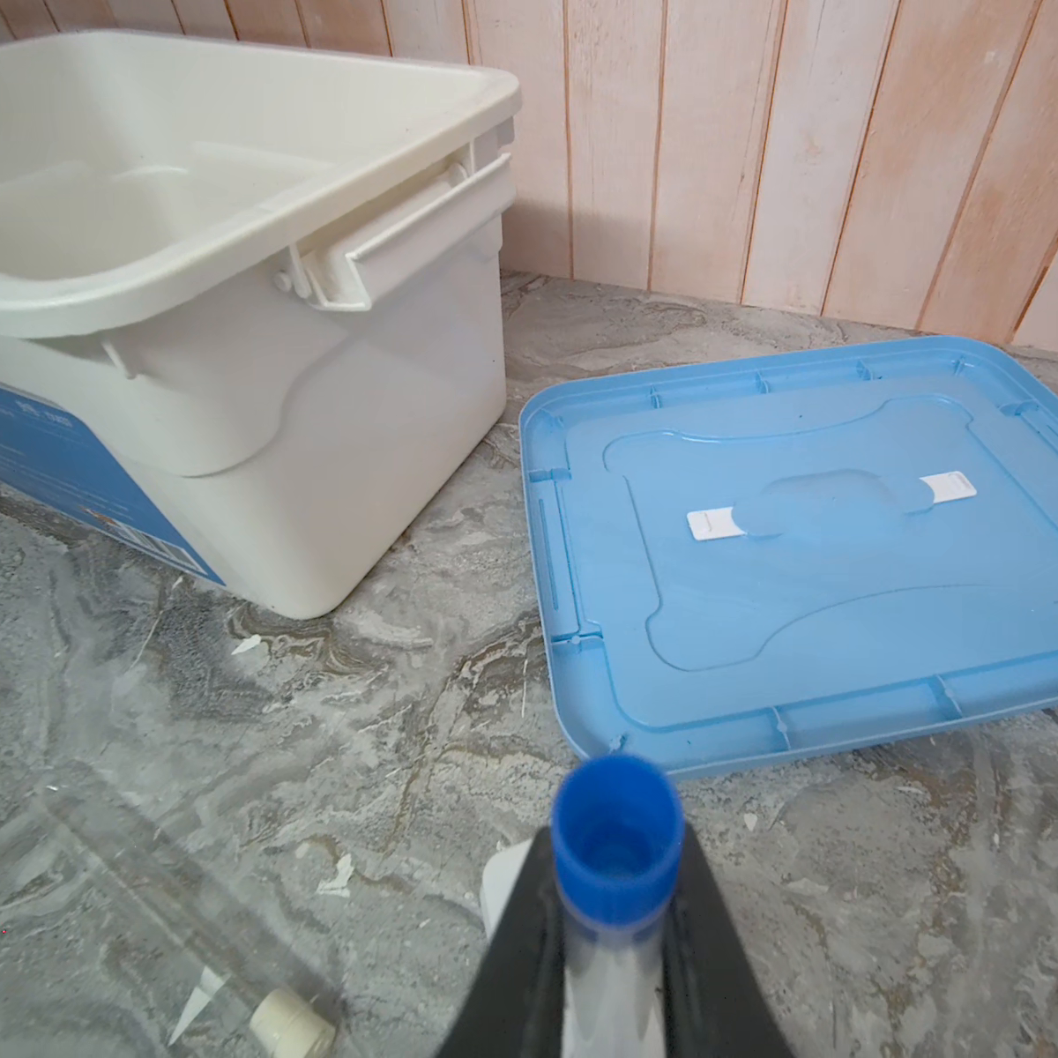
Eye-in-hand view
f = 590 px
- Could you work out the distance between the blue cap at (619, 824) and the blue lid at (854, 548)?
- About 10.5 in.
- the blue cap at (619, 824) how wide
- About 0.6 in.
